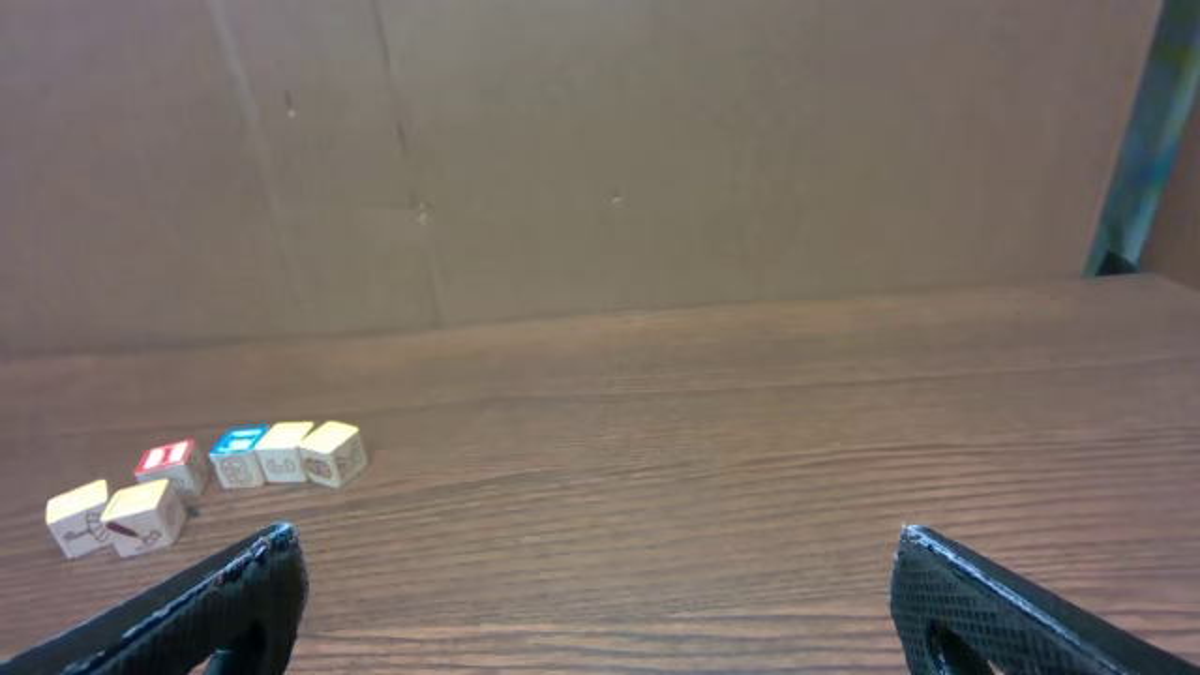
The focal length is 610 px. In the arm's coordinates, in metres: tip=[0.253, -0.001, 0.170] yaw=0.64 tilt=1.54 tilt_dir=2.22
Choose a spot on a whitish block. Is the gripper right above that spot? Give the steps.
Whitish block: at (77, 507)
Where the gripper would land: below the picture
Error right in the picture ≈ -0.333 m
Error up in the picture ≈ 0.209 m
Picture right, in the arm's axes = (cos(yaw), sin(yaw)) = (cos(0.64), sin(0.64)) = (0.802, 0.597)
Picture up, in the arm's axes = (-sin(yaw), cos(yaw)) = (-0.597, 0.802)
Move = error right × picture right + error up × picture up = -0.333 × (0.802, 0.597) + 0.209 × (-0.597, 0.802) = (-0.392, -0.031) m
New position = tip + move = (0.253, -0.001) + (-0.392, -0.031) = (-0.139, -0.032) m
Length of the move = √((-0.392)² + (-0.031)²) = 0.393 m
Lined up (within 0.02 m)? 0.393 ≥ 0.02, so no
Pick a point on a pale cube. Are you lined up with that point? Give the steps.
Pale cube: at (173, 462)
Where the gripper would land: below the picture
Error right in the picture ≈ -0.299 m
Error up in the picture ≈ 0.250 m
Picture right, in the arm's axes = (cos(yaw), sin(yaw)) = (cos(0.64), sin(0.64)) = (0.802, 0.597)
Picture up, in the arm's axes = (-sin(yaw), cos(yaw)) = (-0.597, 0.802)
Move = error right × picture right + error up × picture up = -0.299 × (0.802, 0.597) + 0.250 × (-0.597, 0.802) = (-0.389, 0.022) m
New position = tip + move = (0.253, -0.001) + (-0.389, 0.022) = (-0.136, 0.021) m
Length of the move = √((-0.389)² + 0.022²) = 0.390 m
Lined up (within 0.02 m)? 0.390 ≥ 0.02, so no
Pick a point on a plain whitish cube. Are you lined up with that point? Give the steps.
Plain whitish cube: at (330, 447)
Where the gripper would land: below the picture
Error right in the picture ≈ -0.194 m
Error up in the picture ≈ 0.259 m
Picture right, in the arm's axes = (cos(yaw), sin(yaw)) = (cos(0.64), sin(0.64)) = (0.802, 0.597)
Picture up, in the arm's axes = (-sin(yaw), cos(yaw)) = (-0.597, 0.802)
Move = error right × picture right + error up × picture up = -0.194 × (0.802, 0.597) + 0.259 × (-0.597, 0.802) = (-0.310, 0.092) m
New position = tip + move = (0.253, -0.001) + (-0.310, 0.092) = (-0.057, 0.091) m
Length of the move = √((-0.310)² + 0.092²) = 0.323 m
Lined up (within 0.02 m)? 0.323 ≥ 0.02, so no
